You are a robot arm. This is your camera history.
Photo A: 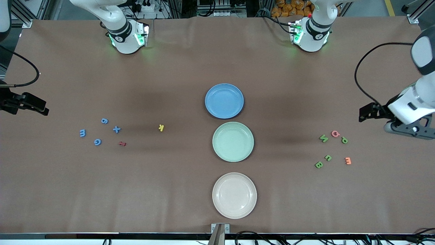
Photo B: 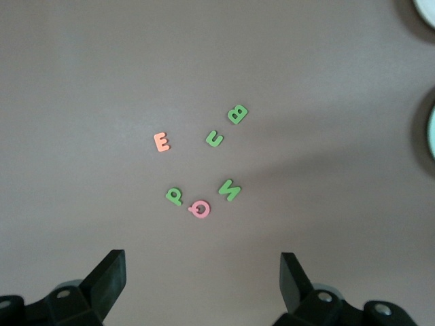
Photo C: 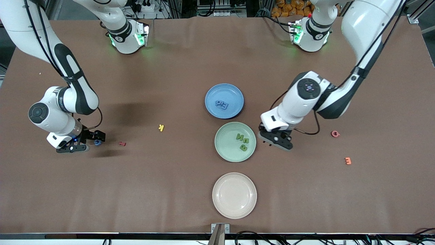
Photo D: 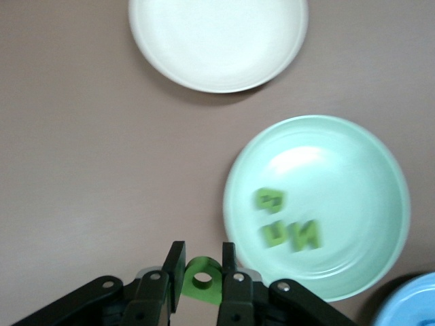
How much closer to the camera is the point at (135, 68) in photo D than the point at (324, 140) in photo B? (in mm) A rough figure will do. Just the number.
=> 157
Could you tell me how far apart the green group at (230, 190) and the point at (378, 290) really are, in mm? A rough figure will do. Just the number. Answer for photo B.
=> 354
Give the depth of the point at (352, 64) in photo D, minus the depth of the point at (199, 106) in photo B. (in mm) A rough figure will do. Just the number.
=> -137
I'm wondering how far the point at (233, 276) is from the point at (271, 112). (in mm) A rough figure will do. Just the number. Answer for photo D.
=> 232
